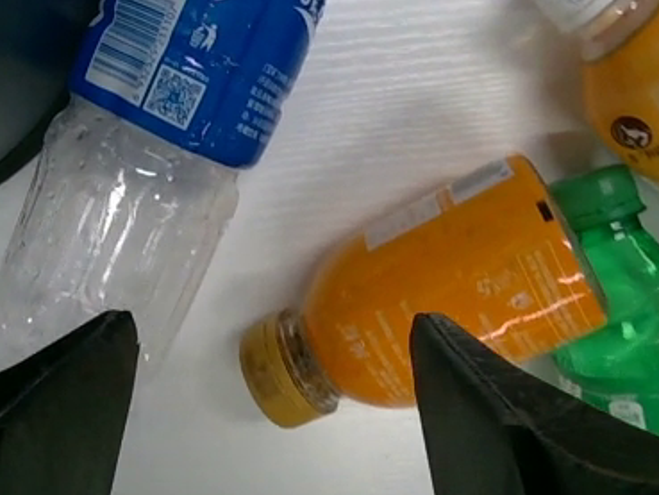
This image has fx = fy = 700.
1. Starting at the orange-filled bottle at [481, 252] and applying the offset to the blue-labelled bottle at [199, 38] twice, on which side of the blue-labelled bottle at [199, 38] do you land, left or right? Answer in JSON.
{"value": "left"}
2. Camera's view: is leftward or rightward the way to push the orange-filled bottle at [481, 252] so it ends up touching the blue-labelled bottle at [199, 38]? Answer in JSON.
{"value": "leftward"}
